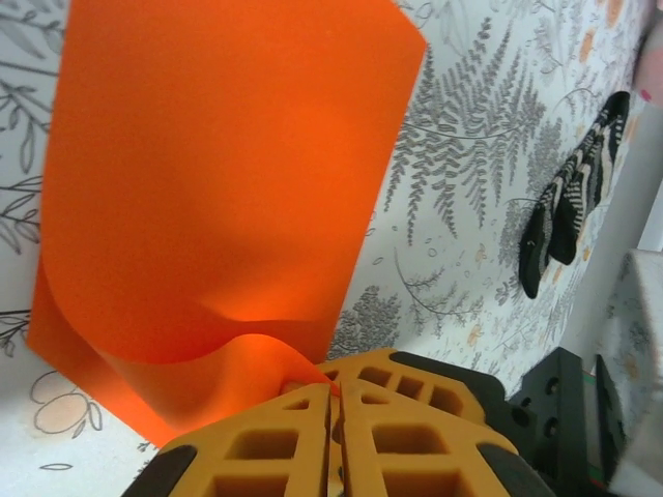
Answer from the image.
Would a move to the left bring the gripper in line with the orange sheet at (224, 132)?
Yes
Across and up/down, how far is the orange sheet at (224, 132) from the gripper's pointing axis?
Left: 1.0 in, then up: 2.2 in
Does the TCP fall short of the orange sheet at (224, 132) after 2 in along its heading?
No
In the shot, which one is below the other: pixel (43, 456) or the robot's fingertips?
Pixel (43, 456)
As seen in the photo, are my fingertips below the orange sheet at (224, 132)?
Yes
